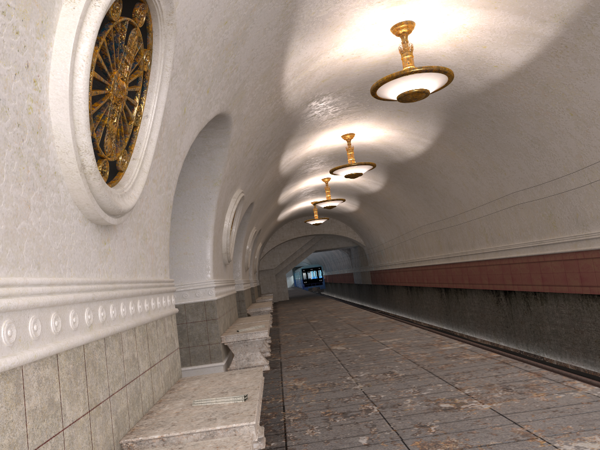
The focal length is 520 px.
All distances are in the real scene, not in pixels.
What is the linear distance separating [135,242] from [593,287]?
7.42 meters

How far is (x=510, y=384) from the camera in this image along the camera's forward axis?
4.41 meters

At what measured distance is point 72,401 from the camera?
1875 millimetres

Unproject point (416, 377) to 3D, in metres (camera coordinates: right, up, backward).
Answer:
(1.14, -1.50, -5.12)

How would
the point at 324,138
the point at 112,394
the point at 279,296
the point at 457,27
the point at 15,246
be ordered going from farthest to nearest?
the point at 279,296
the point at 324,138
the point at 457,27
the point at 112,394
the point at 15,246

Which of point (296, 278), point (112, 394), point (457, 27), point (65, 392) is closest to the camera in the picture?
point (65, 392)

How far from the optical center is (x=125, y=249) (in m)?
2.76

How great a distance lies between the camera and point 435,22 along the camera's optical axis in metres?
6.37

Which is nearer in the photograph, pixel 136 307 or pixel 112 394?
pixel 112 394

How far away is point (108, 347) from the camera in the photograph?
7.65ft

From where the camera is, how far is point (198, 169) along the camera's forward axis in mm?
6231

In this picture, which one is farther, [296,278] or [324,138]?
[296,278]

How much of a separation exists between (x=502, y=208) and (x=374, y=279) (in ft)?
50.2

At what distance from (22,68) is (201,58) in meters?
2.18

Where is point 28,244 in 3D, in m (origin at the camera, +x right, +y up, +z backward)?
(-0.87, -0.06, -1.67)

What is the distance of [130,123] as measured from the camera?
2686mm

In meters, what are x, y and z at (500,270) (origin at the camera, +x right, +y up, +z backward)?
(4.29, -0.99, -11.15)

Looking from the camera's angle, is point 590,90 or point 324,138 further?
point 324,138

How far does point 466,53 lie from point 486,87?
96 centimetres

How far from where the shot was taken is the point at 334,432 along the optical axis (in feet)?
12.2

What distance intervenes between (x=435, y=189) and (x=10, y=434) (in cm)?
1244

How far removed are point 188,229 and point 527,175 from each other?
5.93m

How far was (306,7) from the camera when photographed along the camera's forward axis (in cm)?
491
